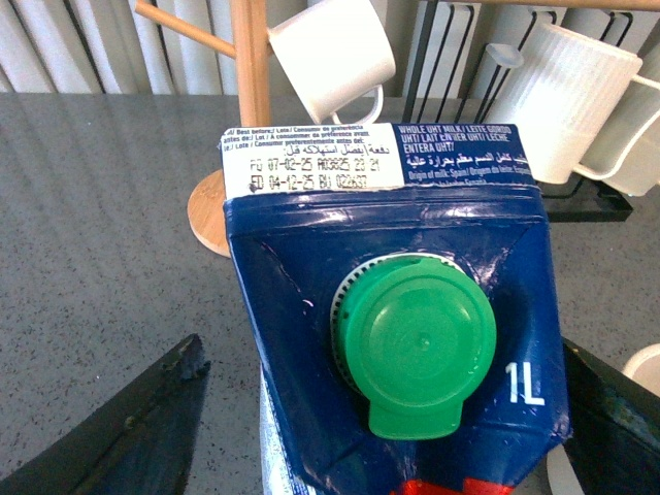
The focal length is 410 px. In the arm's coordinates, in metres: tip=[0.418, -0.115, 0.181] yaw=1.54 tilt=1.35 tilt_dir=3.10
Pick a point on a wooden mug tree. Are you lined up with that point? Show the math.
Wooden mug tree: pixel (251, 51)
Where the gripper would land, going straight down: (366, 340)
Offset right in the picture ≈ -0.061 m
Offset up in the picture ≈ 0.218 m
Picture right, in the arm's axes = (cos(yaw), sin(yaw)) = (cos(1.54), sin(1.54)) = (0.031, 1.000)
Picture up, in the arm's axes = (-sin(yaw), cos(yaw)) = (-1.000, 0.031)
Move = offset right × picture right + offset up × picture up = -0.061 × (0.031, 1.000) + 0.218 × (-1.000, 0.031) = (-0.220, -0.054) m
New position = tip + move = (0.418, -0.115) + (-0.220, -0.054) = (0.198, -0.169) m
Length of the move = √((-0.220)² + (-0.054)²) = 0.227 m
Lined up (within 0.02 m)? 0.227 ≥ 0.02, so no
